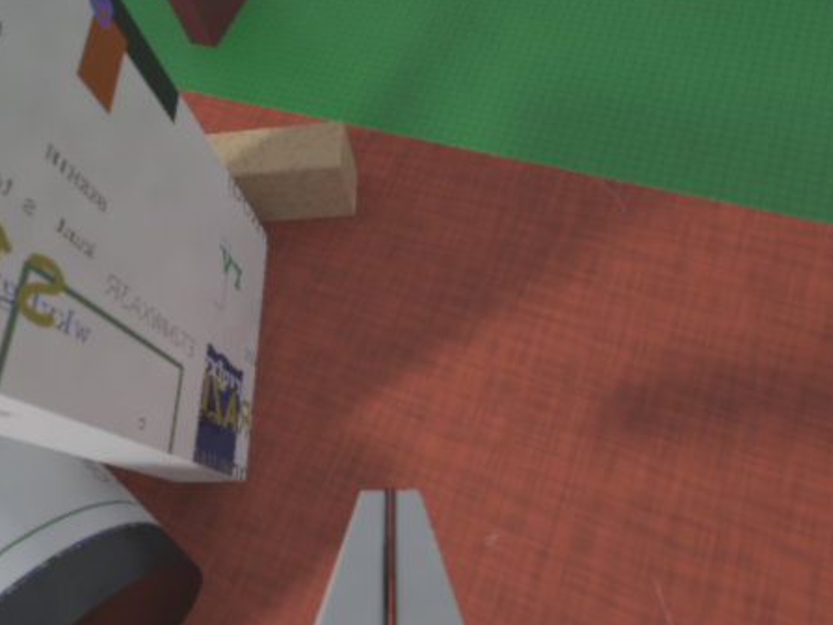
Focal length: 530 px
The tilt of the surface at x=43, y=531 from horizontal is 43 deg.
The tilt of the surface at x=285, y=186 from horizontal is 90 deg.
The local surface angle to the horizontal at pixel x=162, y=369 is 90 deg.
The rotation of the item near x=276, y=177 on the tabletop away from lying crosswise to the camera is 0 deg.
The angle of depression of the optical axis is 64 deg.
